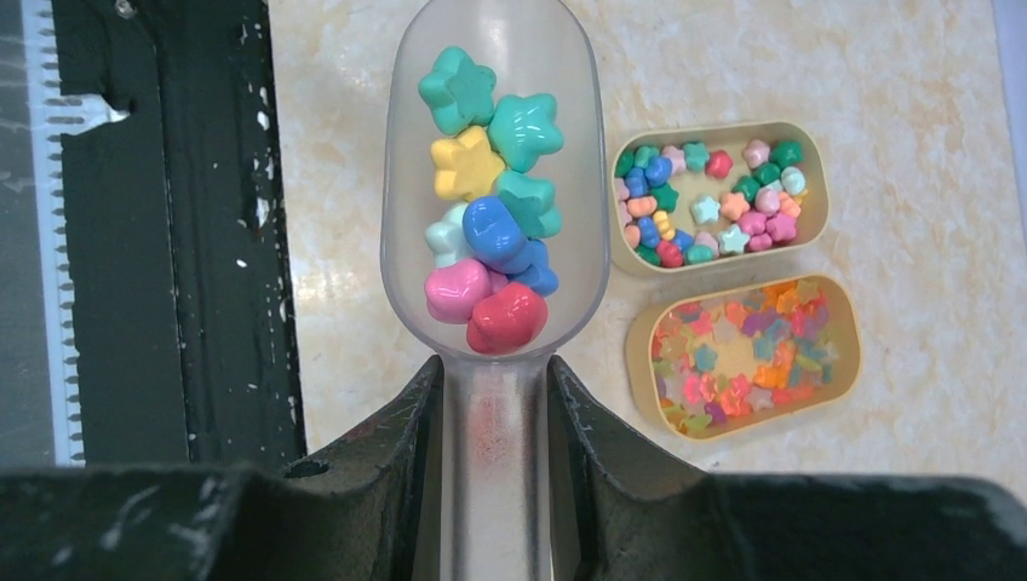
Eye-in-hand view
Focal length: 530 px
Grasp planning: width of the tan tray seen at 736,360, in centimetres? 10.4
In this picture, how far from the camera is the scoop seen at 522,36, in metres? 0.127
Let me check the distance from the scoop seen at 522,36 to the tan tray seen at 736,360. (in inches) 14.4
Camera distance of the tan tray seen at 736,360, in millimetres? 423
